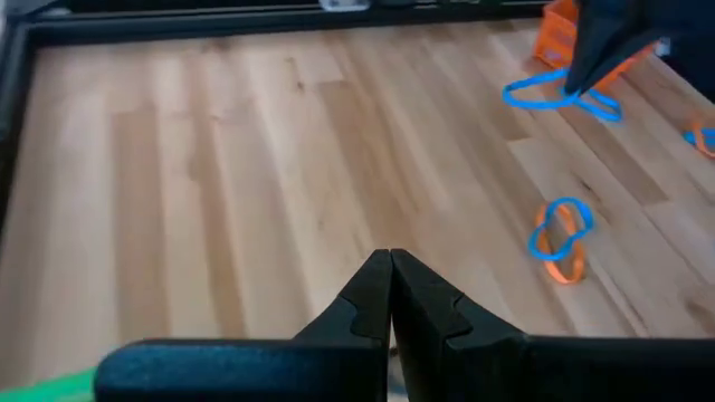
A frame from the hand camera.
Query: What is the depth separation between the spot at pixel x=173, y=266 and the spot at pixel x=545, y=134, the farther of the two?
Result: About 5.0 in
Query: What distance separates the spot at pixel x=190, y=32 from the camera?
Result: About 14.7 in
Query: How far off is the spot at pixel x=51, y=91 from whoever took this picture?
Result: About 12.3 in
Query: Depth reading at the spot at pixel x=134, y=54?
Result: About 13.8 in
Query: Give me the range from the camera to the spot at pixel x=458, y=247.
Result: About 11.1 in
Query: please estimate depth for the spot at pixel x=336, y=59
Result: About 15.4 in
